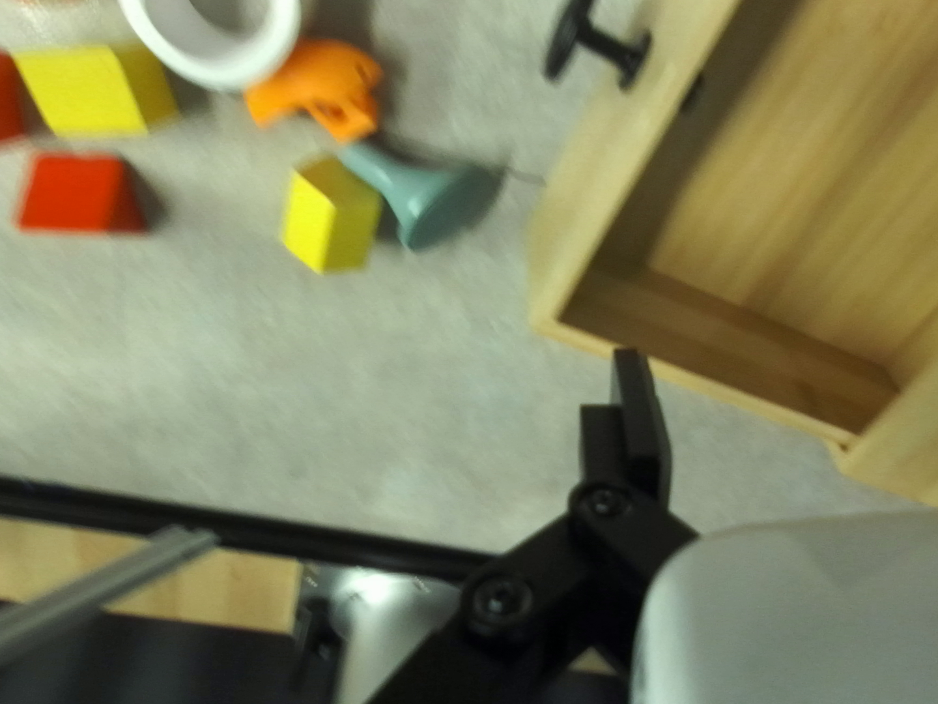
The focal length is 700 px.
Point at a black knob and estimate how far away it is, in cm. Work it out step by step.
Position in the image: (574, 32)
Endpoints: (553, 34), (643, 62)
Span in the image = sqrt((643 - 553)^2 + (62 - 34)^2) = 94 px
Real span ≈ 2.9 cm
Distance from the camera = focal length * real span / span in the image = 700 * 2.9 / 94 = 21.6 cm
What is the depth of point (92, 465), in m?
0.468
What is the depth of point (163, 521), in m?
0.484
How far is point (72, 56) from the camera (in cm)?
27.5
